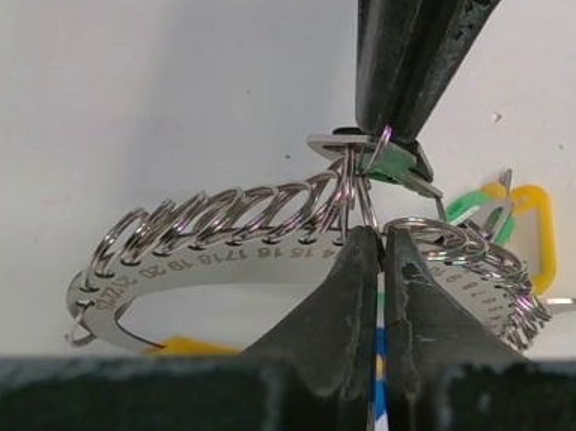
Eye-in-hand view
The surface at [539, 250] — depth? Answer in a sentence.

The camera is 227 mm from the surface at [539, 250].

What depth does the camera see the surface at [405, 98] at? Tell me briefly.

Roughly 123 mm from the viewpoint.

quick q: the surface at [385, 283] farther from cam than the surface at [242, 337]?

No

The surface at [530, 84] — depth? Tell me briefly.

Maybe 246 mm.

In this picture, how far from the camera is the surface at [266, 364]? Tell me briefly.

Somewhere near 36 mm.

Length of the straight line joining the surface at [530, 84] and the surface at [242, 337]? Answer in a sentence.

It's about 153 mm.

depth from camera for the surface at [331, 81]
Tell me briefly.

Approximately 274 mm.

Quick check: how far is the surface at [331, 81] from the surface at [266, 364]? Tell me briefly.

approx 247 mm

